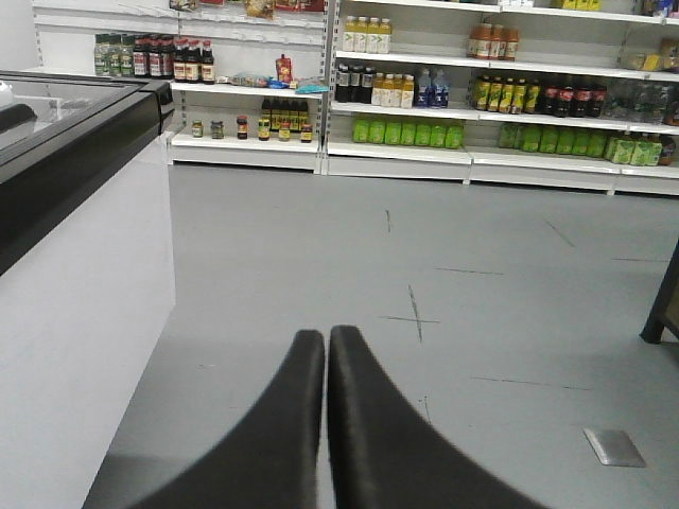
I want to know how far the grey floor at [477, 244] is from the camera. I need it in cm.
Along the camera's viewing axis, the grey floor at [477, 244] is 243.5 cm out.

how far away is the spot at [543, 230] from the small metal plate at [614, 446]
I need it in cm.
The distance from the small metal plate at [614, 446] to the spot at [543, 230] is 145.5 cm.

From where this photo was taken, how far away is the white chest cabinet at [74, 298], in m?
The depth of the white chest cabinet at [74, 298] is 0.666 m.

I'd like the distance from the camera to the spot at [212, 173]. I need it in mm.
Looking through the camera, the spot at [212, 173] is about 3098 mm away.

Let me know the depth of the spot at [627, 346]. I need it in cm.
The spot at [627, 346] is at a depth of 176.4 cm.

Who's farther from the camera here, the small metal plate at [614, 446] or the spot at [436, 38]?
Measured from the camera, the farther of the small metal plate at [614, 446] and the spot at [436, 38] is the spot at [436, 38].

